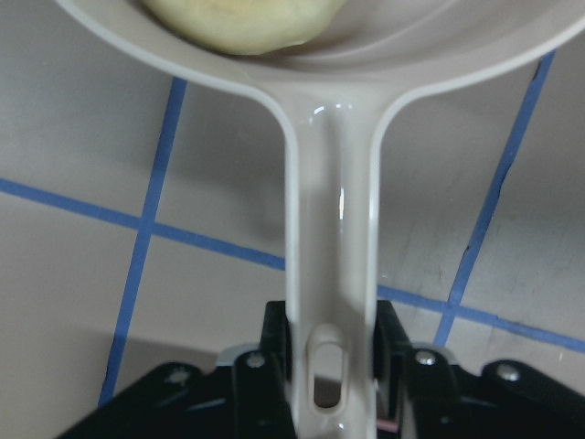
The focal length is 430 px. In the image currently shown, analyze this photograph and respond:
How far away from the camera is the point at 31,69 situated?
287 mm

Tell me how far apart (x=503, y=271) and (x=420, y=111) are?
0.137 metres

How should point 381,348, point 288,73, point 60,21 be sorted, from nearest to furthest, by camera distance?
1. point 381,348
2. point 288,73
3. point 60,21

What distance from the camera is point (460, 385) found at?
0.100m

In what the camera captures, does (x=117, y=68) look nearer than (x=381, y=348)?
No

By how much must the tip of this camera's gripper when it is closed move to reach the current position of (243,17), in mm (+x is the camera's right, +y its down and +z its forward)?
(-35, -123, 20)

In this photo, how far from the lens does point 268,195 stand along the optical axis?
308mm

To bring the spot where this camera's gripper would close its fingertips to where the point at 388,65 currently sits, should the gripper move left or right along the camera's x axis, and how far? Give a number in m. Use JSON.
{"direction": "right", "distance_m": 0.025}

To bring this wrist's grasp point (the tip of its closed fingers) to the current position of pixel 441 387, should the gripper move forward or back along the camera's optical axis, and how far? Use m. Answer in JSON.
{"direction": "back", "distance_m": 0.062}

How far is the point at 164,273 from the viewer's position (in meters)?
0.316

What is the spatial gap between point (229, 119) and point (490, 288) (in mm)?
232

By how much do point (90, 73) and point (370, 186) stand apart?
0.236m

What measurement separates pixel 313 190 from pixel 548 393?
0.090m

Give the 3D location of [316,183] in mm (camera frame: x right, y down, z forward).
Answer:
(6, -12, 151)

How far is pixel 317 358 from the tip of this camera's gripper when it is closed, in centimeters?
1.4

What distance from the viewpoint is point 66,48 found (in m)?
0.286

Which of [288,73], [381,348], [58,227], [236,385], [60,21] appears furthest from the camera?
[58,227]

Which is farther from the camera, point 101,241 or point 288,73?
point 101,241

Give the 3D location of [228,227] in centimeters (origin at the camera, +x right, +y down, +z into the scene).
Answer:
(-5.2, 0.7, 31.1)

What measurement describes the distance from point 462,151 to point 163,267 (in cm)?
23.4

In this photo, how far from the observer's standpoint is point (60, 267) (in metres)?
0.312

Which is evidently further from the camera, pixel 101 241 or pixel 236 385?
pixel 101 241

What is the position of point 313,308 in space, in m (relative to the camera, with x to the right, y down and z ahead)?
(0.005, 0.033, 0.155)

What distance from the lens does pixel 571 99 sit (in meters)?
0.303

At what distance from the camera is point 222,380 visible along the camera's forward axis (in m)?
0.104

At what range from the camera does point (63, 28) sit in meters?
0.283

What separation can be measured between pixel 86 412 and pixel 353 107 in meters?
0.326
